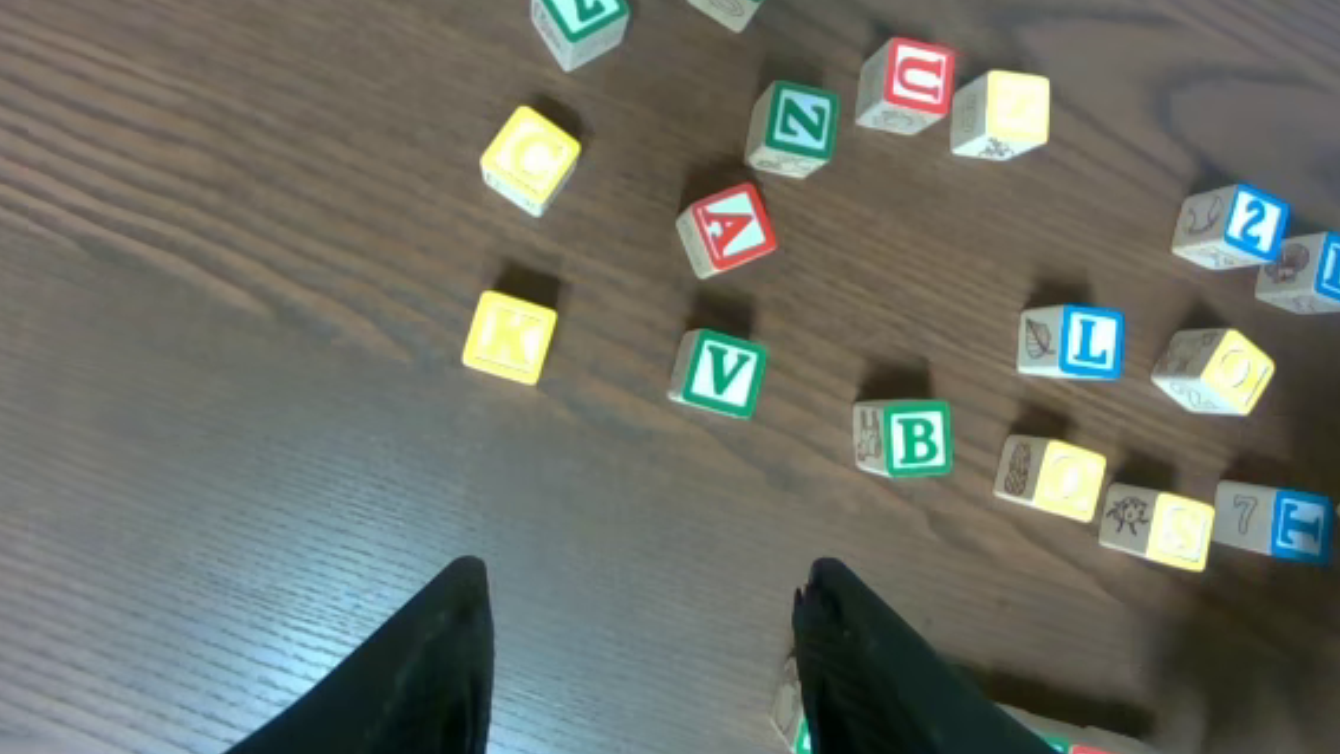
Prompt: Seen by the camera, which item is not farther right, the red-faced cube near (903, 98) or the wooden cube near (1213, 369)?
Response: The red-faced cube.

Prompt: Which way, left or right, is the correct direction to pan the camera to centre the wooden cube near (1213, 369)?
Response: Right.

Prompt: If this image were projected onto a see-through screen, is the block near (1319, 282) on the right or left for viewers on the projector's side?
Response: Right.

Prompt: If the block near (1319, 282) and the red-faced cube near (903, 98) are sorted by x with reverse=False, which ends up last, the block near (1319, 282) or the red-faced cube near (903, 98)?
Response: The block.

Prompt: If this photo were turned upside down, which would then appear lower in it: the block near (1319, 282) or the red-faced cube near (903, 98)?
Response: The red-faced cube.

